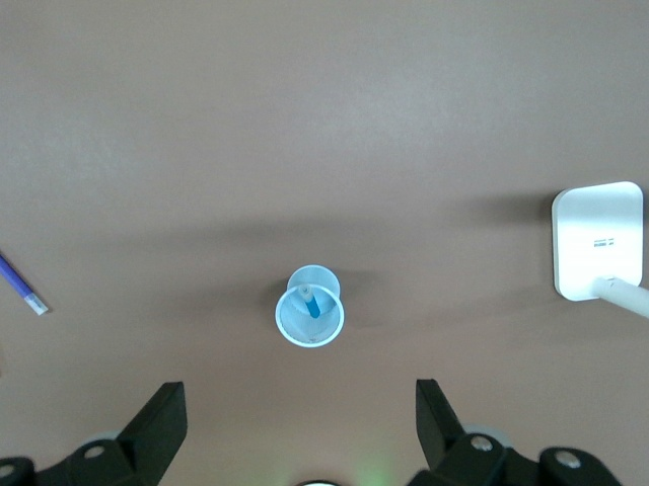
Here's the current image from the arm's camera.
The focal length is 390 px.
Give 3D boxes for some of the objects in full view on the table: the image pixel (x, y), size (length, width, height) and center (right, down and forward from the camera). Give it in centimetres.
- white lamp base: [597, 231]; [16.4, 12.2, 2.2]; [39.2, 0.0, 56.2] cm
- light blue plastic cup: [309, 314]; [9.1, 8.9, 9.8]; [-1.7, 8.8, 56.2] cm

